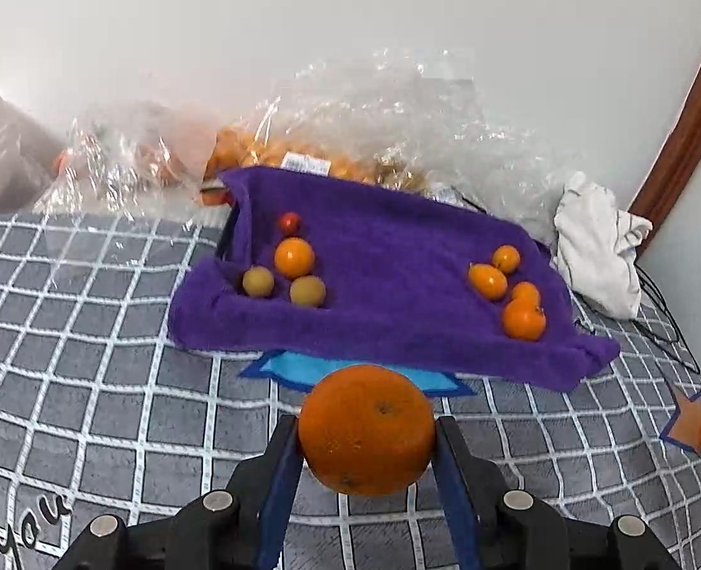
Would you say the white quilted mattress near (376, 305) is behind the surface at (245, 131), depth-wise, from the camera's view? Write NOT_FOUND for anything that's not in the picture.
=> NOT_FOUND
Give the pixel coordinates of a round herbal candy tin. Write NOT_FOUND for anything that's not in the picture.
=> NOT_FOUND
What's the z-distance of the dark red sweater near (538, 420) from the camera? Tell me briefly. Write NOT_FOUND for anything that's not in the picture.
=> NOT_FOUND
The surface at (108, 107) and the surface at (169, 315): distance? Tell me briefly.
=> Estimated: 28.6cm.
Give the pixel coordinates of a small red fruit. Write NOT_FOUND for anything that's not in the picture.
=> (289, 220)
At which pixel can you see a purple towel tray, and how far away, in cm? Write NOT_FOUND for anything that's not in the picture.
=> (393, 242), 41.0cm
